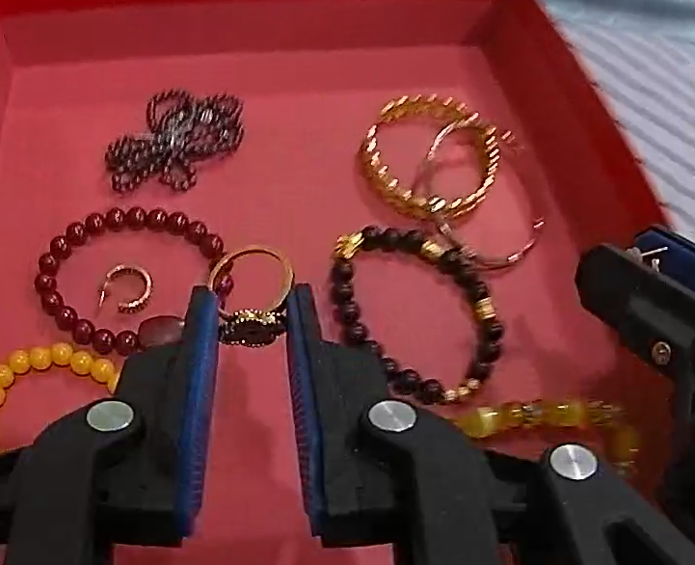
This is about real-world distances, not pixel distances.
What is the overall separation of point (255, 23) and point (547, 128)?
0.14m

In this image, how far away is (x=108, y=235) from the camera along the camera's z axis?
0.20 metres

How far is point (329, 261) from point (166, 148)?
0.07 metres

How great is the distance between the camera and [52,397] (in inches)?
6.72

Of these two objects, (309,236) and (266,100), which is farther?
(266,100)

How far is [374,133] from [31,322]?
0.485 feet

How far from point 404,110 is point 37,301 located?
0.17 meters

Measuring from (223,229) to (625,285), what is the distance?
5.39 inches

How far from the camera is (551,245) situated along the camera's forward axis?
0.762 feet

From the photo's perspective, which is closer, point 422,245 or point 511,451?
point 511,451

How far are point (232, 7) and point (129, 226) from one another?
103 mm

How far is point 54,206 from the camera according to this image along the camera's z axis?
0.656 feet

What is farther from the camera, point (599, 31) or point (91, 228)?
point (599, 31)

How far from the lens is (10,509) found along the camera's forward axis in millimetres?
67

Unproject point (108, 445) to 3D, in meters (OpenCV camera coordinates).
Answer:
(-0.031, 0.024, 0.075)

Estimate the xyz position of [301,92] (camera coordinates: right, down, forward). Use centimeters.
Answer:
(-1.9, -8.1, 24.4)

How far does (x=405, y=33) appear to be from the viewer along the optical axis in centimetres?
26.0

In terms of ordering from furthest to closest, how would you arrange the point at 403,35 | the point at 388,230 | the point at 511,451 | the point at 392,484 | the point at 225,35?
the point at 403,35, the point at 225,35, the point at 388,230, the point at 511,451, the point at 392,484

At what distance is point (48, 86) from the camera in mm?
221

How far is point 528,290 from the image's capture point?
0.22 meters

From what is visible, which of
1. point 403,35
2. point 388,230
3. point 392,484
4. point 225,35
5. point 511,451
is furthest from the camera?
point 403,35

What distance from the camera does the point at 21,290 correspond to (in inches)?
7.22

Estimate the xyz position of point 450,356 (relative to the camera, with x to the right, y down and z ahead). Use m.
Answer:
(0.036, 0.026, 0.204)
